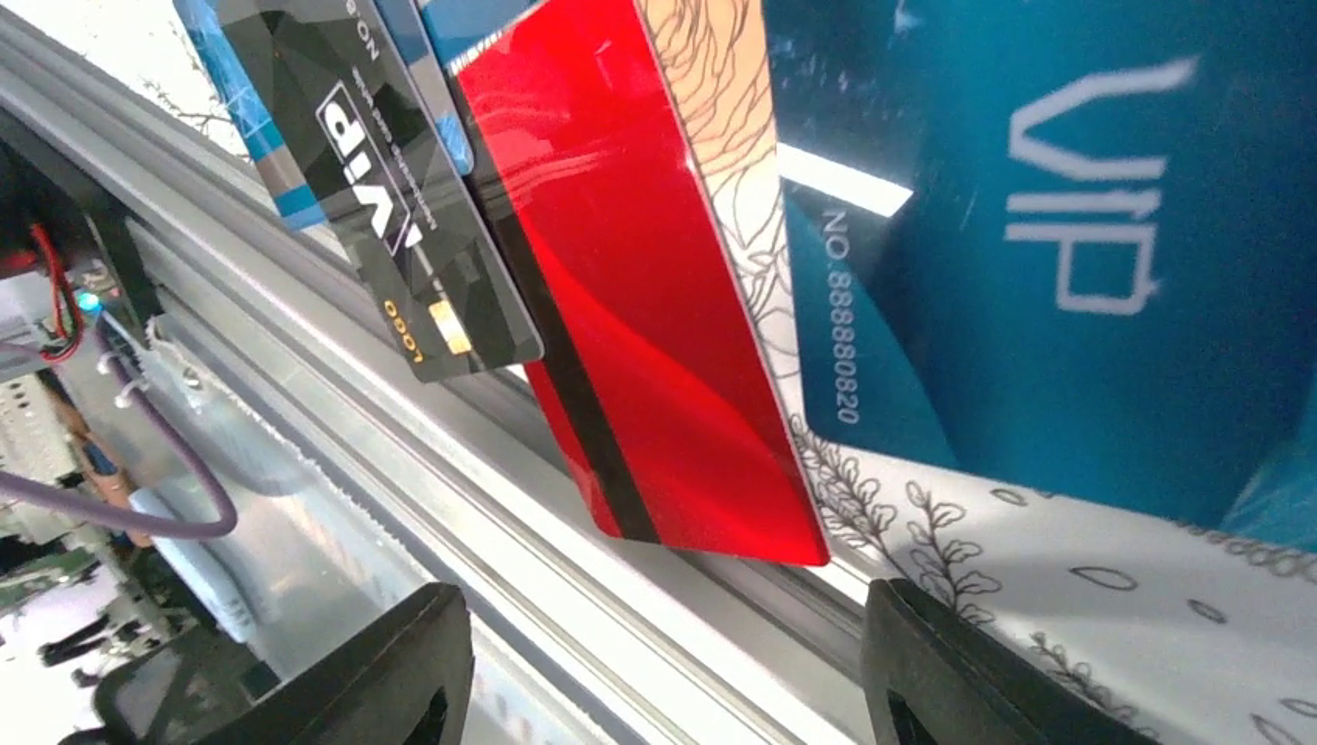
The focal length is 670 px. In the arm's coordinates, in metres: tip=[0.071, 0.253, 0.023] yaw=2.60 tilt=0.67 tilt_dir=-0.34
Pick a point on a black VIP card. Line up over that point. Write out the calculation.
Black VIP card: at (312, 45)
Where the gripper would land: (745, 540)
Offset right in the picture: about -0.092 m
Offset up in the picture: about 0.068 m
Picture right, in the arm's axes = (cos(yaw), sin(yaw)) = (cos(2.60), sin(2.60)) = (-0.857, 0.516)
Picture up, in the arm's axes = (-sin(yaw), cos(yaw)) = (-0.516, -0.857)
Move = offset right * picture right + offset up * picture up = -0.092 * (-0.857, 0.516) + 0.068 * (-0.516, -0.857) = (0.044, -0.106) m
Goal = tip + move = (0.071, 0.253) + (0.044, -0.106) = (0.115, 0.147) m
Length of the move = sqrt(0.044^2 + (-0.106)^2) = 0.115 m
Lined up to begin with (within 0.02 m)? 0.115 >= 0.02, so no
